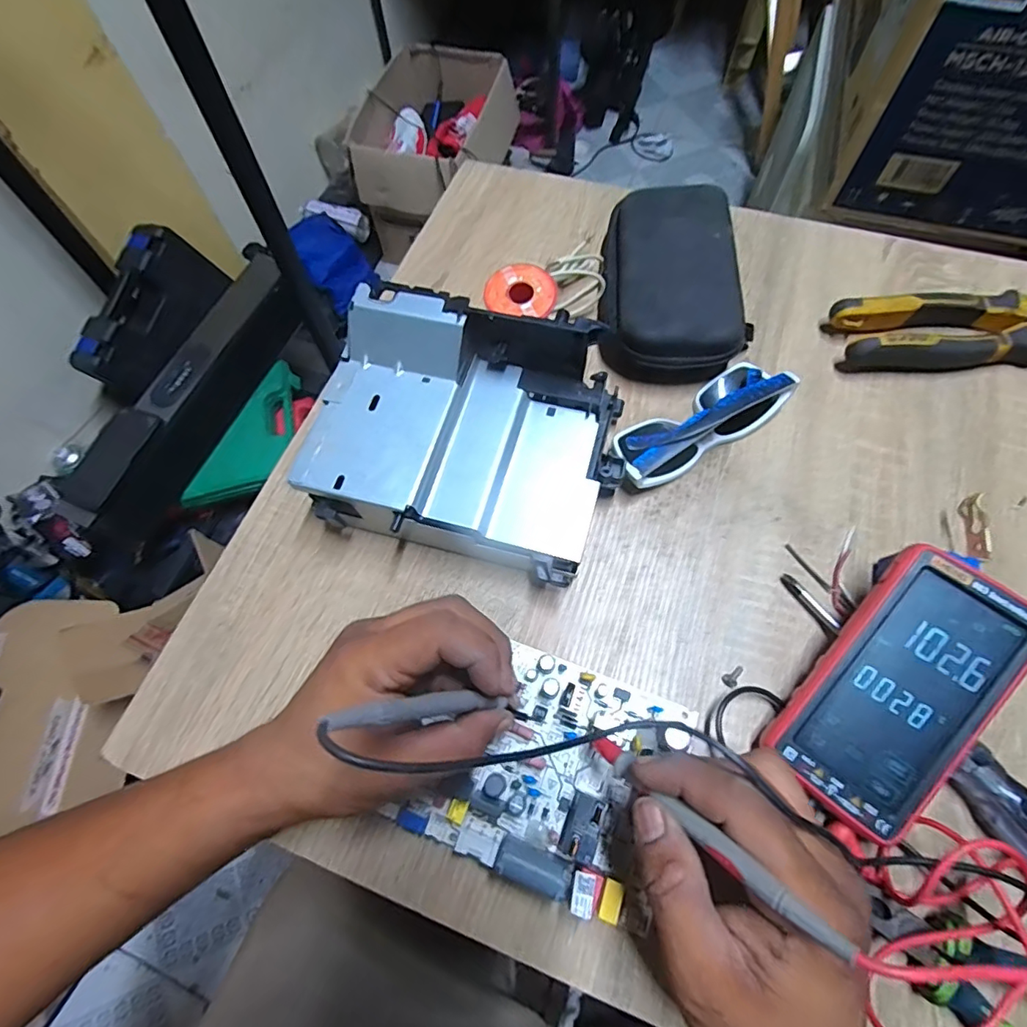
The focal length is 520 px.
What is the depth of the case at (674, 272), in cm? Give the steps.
Edge pixels: (678, 185), (676, 384)
Physical span ~ 16.1 cm
Apparent span = sqrt((678 - 676)**2 + (384 - 185)**2) = 199 px
Distance from the camera = focal length * physical span / apparent span = 520 * 16.1 / 199 = 42.1 cm
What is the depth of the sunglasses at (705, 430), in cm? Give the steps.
Edge pixels: (624, 478), (796, 375)
Physical span ~ 14.3 cm
Apparent span = sqrt((796 - 624)**2 + (478 - 375)**2) = 200 px
Distance from the camera = focal length * physical span / apparent span = 520 * 14.3 / 200 = 37.2 cm
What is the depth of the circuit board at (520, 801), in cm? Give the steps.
Edge pixels: (381, 811), (643, 913)
Physical span ~ 15.7 cm
Apparent span = sqrt((643 - 381)**2 + (913 - 811)**2) = 281 px
Distance from the camera = focal length * physical span / apparent span = 520 * 15.7 / 281 = 29.1 cm
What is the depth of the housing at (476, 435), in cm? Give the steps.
Edge pixels: (324, 386), (621, 471)
Physical span ~ 20.2 cm
Apparent span = sqrt((621 - 324)**2 + (471 - 386)**2) = 309 px
Distance from the camera = focal length * physical span / apparent span = 520 * 20.2 / 309 = 34.0 cm
